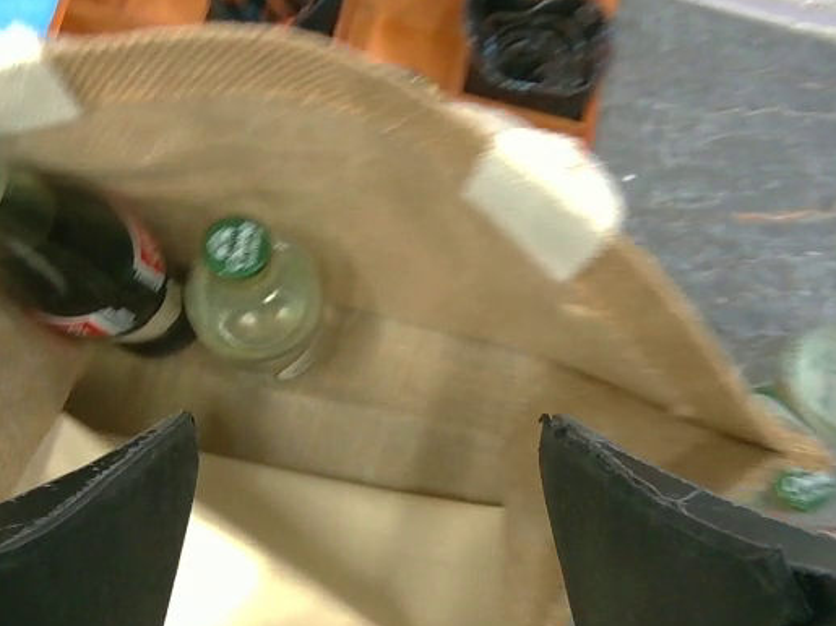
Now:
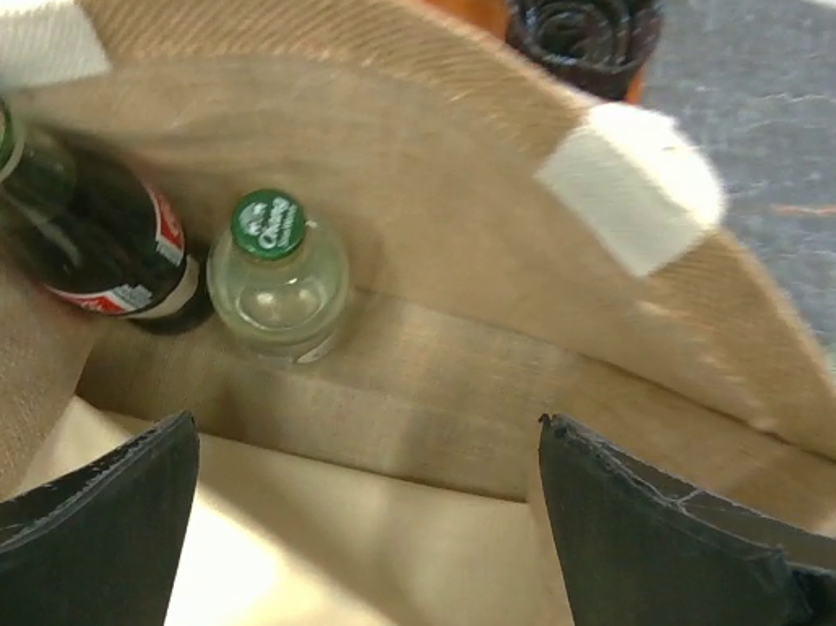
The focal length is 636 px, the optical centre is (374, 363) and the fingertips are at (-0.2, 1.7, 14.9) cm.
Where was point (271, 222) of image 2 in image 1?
[239, 244]
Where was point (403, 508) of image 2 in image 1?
[383, 515]
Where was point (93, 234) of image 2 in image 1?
[75, 261]
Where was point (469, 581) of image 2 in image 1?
[447, 583]
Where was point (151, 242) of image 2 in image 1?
[130, 267]
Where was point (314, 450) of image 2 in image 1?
[298, 462]
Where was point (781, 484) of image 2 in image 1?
[700, 464]
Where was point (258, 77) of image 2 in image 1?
[216, 116]
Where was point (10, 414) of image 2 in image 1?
[1, 429]
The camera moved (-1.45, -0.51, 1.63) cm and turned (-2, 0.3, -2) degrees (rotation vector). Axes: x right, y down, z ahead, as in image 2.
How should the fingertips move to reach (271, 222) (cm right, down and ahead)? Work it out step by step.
Same point in image 1: (239, 244)
Lens distortion: small
With the camera's turn undone = (239, 244) rotated by (2, -0.3, 2) degrees = (239, 216)
Disparity in x = 239 − 271 = -32 px
Pixels from centre = 239 − 374 = -135 px
Depth = (focal length × move right − pixels from centre × move ahead) ÷ disparity = (636 × (-1.45) − (-135) × 1.63) ÷ (-32) = (-922.2 − (-220.05)) ÷ (-32) = -702.15 ÷ (-32) = 21.9 cm
Right of the camera = (x − centre x) × depth ÷ focal length = (271 − 374) × 21.9 ÷ 636 = -3.5 cm
Down from the camera = (y − centre y) × depth ÷ focal length = (222 − 363) × 21.9 ÷ 636 = -4.9 cm
Offset = (right, down, depth) − fingertips = (-3.5, -4.9, 21.9) − (-0.2, 1.7, 14.9) = (-3.3, -6.6, 7.0) cm
Between the fingers? no
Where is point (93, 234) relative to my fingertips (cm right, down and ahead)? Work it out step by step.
Same point in image 1: (75, 261)
Lens distortion: small
With the camera's turn undone = (75, 261) rotated by (2, -0.3, 2) degrees = (73, 227)
Disparity in x = 73 − 93 = -20 px
Pixels from centre = 73 − 374 = -301 px
Depth = (focal length × move right − pixels from centre × move ahead) ÷ disparity = (636 × (-1.45) − (-301) × 1.63) ÷ (-20) = (-922.2 − (-490.63)) ÷ (-20) = -431.57 ÷ (-20) = 21.6 cm
Right of the camera = (x − centre x) × depth ÷ focal length = (93 − 374) × 21.6 ÷ 636 = -9.5 cm
Down from the camera = (y − centre y) × depth ÷ focal length = (234 − 363) × 21.6 ÷ 636 = -4.4 cm
Offset = (right, down, depth) − fingertips = (-9.5, -4.4, 21.6) − (-0.2, 1.7, 14.9) = (-9.3, -6.1, 6.7) cm
Between the fingers? no
